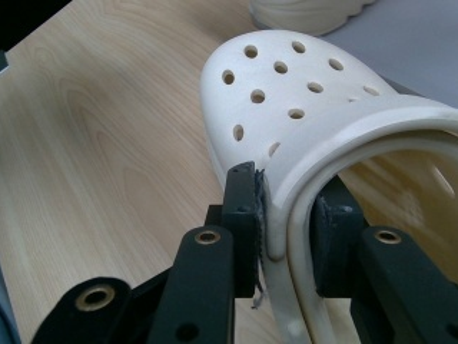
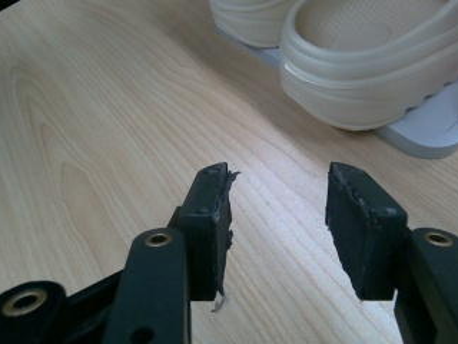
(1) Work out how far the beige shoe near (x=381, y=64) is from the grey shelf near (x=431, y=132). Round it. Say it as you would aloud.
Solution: six centimetres
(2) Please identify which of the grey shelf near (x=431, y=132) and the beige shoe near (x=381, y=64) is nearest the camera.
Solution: the beige shoe
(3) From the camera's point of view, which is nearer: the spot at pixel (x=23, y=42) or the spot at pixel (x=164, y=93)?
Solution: the spot at pixel (x=164, y=93)
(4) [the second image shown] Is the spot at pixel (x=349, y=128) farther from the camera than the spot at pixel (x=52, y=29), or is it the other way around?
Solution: the spot at pixel (x=52, y=29)
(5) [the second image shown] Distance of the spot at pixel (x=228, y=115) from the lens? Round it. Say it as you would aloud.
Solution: twenty-four centimetres
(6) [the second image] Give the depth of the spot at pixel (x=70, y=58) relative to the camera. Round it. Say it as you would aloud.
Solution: thirty-three centimetres
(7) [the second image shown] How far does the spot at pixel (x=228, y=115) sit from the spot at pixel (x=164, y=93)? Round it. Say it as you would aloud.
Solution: seven centimetres
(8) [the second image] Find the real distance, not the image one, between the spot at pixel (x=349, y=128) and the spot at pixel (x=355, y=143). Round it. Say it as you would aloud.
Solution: two centimetres
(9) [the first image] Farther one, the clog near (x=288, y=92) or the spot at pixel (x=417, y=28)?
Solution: the spot at pixel (x=417, y=28)
